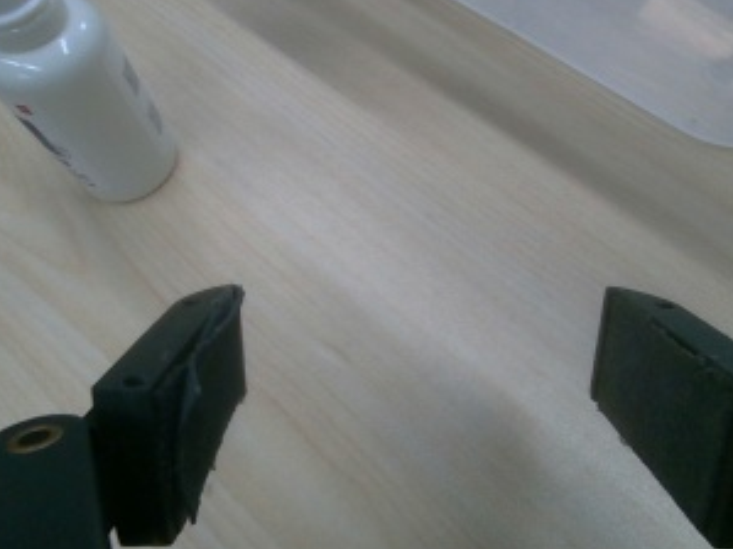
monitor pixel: no monitor in view
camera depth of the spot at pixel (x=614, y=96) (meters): 0.17
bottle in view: true
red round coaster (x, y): red round coaster not found
